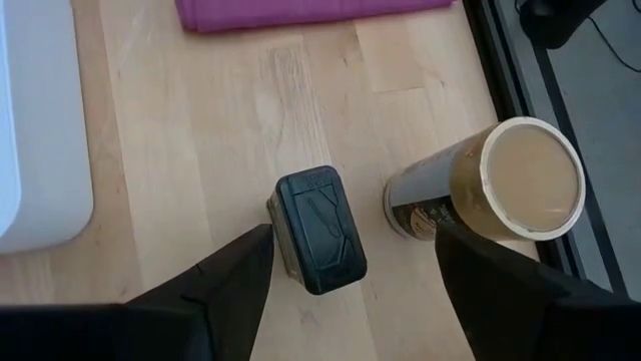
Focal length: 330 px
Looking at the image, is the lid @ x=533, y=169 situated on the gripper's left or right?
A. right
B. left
A
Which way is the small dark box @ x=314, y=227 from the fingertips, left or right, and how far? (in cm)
1.4 cm left
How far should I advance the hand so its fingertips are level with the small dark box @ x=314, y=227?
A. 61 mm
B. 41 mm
B
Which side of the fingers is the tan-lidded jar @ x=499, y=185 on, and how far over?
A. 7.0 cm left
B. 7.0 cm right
B
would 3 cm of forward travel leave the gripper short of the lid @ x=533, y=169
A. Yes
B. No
A
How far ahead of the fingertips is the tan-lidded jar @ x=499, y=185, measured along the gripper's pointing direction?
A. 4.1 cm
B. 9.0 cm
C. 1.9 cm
A
